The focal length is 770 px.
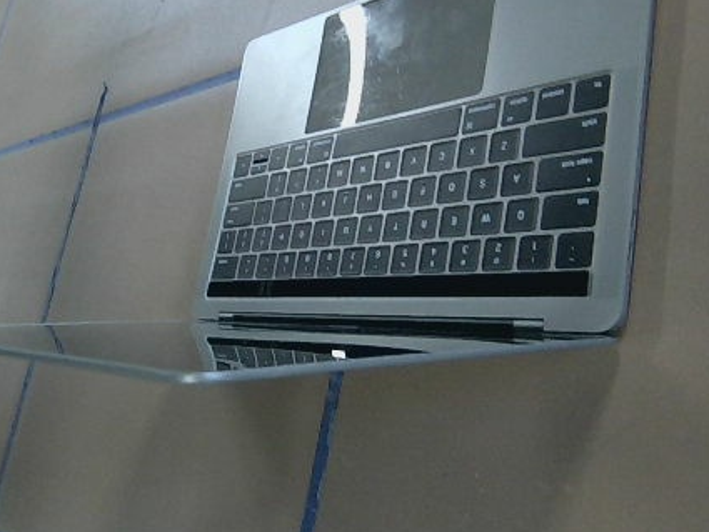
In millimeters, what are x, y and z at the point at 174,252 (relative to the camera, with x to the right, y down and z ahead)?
(-137, -10, 577)

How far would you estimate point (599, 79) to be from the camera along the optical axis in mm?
357

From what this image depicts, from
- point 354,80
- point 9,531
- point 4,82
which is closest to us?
point 354,80

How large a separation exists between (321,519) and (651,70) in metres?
0.27

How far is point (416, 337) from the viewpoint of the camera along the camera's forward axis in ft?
1.20

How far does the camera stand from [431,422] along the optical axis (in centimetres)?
37.4

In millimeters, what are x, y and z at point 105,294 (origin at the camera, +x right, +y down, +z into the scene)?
(-208, 24, 633)

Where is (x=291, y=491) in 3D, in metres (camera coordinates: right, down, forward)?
(-0.035, 0.124, 0.424)

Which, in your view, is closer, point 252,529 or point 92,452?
point 252,529

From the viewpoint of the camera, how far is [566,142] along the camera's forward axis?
36.0cm

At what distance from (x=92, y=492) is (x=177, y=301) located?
0.515 ft

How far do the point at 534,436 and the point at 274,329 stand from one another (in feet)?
0.55

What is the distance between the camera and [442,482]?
361 millimetres

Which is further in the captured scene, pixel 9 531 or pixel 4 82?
pixel 4 82

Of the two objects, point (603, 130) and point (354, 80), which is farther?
point (354, 80)

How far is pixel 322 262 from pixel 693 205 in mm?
201

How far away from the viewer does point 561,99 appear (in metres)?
0.37

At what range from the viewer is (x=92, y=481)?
56.4 centimetres

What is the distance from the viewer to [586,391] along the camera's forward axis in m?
0.33

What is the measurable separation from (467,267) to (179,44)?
0.41 m

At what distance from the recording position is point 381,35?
471mm

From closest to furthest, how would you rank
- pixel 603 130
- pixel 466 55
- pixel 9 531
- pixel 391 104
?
pixel 603 130 < pixel 466 55 < pixel 391 104 < pixel 9 531

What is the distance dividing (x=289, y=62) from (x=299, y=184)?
101mm
